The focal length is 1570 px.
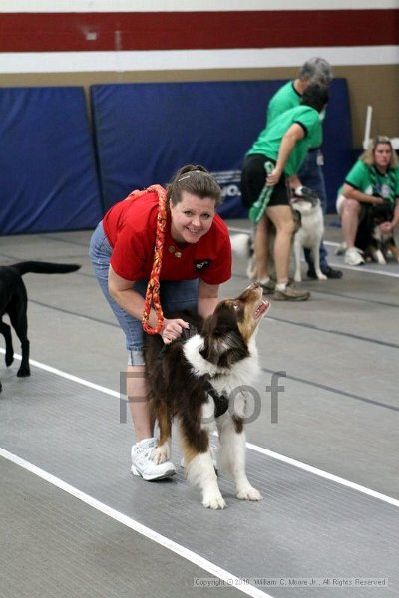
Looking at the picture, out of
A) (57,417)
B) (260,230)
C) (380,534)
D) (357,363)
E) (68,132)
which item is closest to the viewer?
(380,534)

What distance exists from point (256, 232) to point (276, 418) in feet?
15.7

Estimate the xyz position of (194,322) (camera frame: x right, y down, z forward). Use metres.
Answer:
(-0.02, 0.09, 5.86)

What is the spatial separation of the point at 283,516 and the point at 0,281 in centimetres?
313

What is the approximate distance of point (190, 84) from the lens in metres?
17.6

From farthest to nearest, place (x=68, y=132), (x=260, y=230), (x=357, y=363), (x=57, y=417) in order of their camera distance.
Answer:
(x=68, y=132)
(x=260, y=230)
(x=357, y=363)
(x=57, y=417)

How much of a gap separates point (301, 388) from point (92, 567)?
326cm

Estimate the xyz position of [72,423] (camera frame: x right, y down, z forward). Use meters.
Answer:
(-0.59, 0.57, 7.26)

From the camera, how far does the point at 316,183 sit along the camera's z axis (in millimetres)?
12883

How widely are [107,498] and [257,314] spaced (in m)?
1.01

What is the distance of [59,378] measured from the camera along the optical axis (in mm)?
8442

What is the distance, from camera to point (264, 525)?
5.46 m

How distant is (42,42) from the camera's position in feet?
54.2

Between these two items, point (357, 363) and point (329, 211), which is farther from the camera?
point (329, 211)

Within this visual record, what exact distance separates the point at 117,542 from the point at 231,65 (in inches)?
523

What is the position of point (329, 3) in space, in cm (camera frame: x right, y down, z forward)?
(154, -350, 1863)

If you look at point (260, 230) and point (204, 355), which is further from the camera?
point (260, 230)

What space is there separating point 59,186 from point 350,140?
13.1 feet

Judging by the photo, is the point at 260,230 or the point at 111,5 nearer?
the point at 260,230

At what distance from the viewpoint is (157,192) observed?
19.0ft

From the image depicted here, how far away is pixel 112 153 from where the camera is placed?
55.7 ft

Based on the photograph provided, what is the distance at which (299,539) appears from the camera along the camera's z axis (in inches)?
207

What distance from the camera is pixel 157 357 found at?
5867mm
